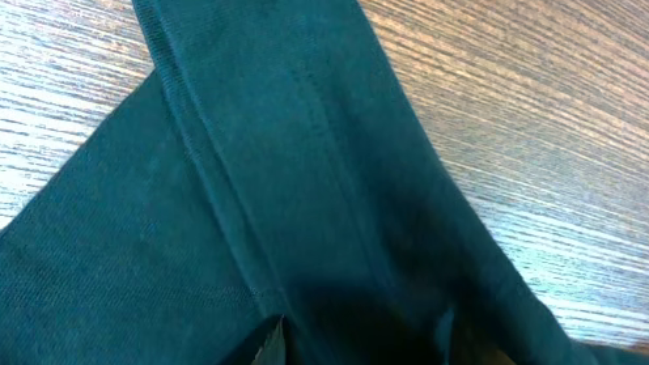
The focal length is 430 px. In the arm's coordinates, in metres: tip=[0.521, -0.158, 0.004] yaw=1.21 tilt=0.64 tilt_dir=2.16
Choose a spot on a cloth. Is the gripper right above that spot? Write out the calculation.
Cloth: pixel (255, 200)
Where the gripper would land: (344, 323)
Gap right in the image ≈ -0.023 m
Gap up in the image ≈ 0.031 m
Image right, in the arm's axes = (cos(yaw), sin(yaw)) = (cos(1.21), sin(1.21)) = (0.353, 0.936)
Image up, in the arm's axes = (-sin(yaw), cos(yaw)) = (-0.936, 0.353)
Move = gap right × image right + gap up × image up = -0.023 × (0.353, 0.936) + 0.031 × (-0.936, 0.353) = (-0.037, -0.011) m
Goal = tip + move = (0.521, -0.158) + (-0.037, -0.011) = (0.484, -0.169) m
Distance to move = √((-0.037)² + (-0.011)²) = 0.039 m
Lined up (within 0.02 m)? 0.039 ≥ 0.02, so no
